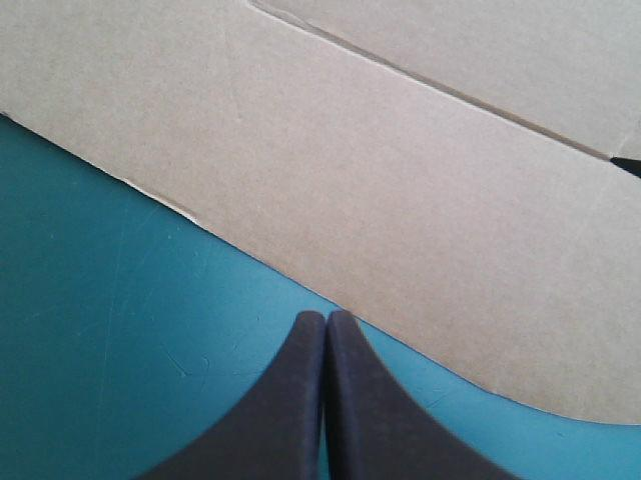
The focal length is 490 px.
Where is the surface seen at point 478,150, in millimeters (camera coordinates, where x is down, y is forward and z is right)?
(-30, 221, 70)

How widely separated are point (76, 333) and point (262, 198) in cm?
9.6

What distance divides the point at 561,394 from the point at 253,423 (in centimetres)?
16.2

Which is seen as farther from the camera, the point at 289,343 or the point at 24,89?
the point at 24,89

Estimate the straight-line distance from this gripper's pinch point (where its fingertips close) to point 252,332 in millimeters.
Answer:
89

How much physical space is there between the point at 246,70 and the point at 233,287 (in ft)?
0.34

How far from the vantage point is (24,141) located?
0.23 meters

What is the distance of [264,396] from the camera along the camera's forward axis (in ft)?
0.27

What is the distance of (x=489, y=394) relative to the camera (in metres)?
0.19

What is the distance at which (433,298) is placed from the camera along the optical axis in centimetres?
20.4

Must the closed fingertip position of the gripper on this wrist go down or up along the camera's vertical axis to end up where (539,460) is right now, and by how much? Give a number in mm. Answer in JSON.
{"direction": "down", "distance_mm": 59}

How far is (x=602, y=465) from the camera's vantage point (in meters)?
0.18

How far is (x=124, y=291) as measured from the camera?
8.35 inches

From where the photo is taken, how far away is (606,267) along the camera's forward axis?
20.4 centimetres

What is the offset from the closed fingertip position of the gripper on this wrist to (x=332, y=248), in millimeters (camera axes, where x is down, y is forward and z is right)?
(-18, 90, 4)

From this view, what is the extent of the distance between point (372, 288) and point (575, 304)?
81 mm

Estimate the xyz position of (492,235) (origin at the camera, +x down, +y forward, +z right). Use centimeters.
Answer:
(0.8, 21.0, 7.3)

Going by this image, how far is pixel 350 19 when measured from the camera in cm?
24.0

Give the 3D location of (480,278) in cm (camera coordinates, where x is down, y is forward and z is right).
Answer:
(2.6, 20.6, 6.7)

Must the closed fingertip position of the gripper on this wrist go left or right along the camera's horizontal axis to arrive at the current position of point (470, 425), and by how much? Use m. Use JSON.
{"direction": "right", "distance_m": 0.056}

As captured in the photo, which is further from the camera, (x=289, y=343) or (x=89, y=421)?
(x=89, y=421)

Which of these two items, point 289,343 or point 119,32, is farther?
point 119,32

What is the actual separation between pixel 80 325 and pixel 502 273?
177 millimetres

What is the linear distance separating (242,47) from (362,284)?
0.13 metres

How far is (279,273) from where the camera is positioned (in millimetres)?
211
